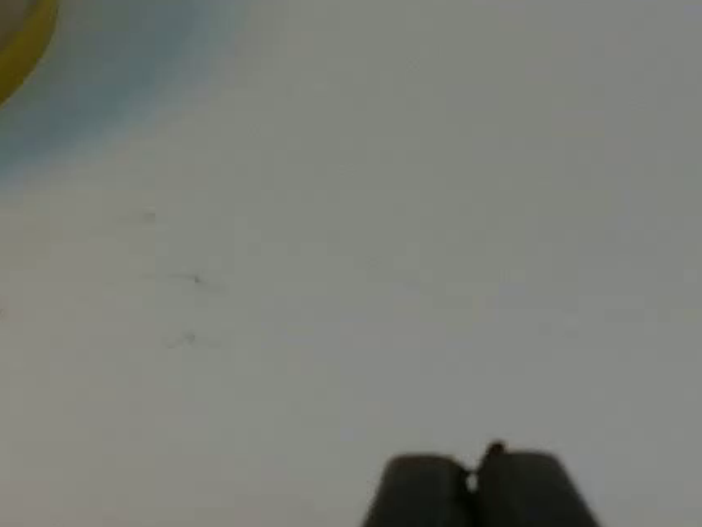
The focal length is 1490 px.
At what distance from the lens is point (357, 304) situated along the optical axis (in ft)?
1.276

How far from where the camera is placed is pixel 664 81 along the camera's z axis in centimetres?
48.1

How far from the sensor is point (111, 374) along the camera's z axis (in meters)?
0.365

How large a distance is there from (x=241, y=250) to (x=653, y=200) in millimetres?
121

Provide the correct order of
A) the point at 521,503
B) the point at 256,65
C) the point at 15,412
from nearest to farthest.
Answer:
the point at 521,503 → the point at 15,412 → the point at 256,65

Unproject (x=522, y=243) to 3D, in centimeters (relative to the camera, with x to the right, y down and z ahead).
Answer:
(4.7, -0.5, 41.2)

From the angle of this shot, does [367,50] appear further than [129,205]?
Yes

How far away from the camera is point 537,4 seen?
20.33 inches

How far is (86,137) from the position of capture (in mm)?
443

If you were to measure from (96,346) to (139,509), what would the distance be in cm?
5.4

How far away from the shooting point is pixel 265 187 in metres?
0.427

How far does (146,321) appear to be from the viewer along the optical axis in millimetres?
379

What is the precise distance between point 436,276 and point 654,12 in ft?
0.559

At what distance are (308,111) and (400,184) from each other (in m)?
0.046

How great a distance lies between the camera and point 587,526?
0.336 ft

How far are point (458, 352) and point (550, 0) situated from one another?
188mm

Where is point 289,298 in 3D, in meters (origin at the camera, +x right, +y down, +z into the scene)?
(-0.016, 0.009, 0.389)

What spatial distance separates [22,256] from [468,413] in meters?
0.125

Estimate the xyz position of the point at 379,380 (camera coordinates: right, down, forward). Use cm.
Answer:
(0.7, 2.9, 36.8)

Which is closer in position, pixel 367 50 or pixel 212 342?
pixel 212 342

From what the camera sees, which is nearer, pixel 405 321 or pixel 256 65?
pixel 405 321

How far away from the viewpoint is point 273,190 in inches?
16.77

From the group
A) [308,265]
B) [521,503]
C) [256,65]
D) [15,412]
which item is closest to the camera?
[521,503]
